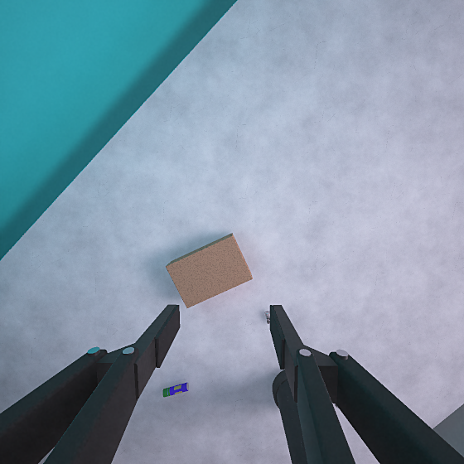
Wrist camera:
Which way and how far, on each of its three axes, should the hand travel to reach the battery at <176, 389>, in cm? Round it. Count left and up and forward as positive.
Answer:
(+11, -28, +26)
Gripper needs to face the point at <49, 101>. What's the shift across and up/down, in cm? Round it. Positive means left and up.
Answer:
(+28, +24)
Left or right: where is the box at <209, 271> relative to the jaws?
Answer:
left
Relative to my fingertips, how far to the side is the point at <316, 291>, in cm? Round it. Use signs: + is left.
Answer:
-16
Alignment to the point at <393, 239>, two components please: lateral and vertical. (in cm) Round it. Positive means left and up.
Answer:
(-30, +2)
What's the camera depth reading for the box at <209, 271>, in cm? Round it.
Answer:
38
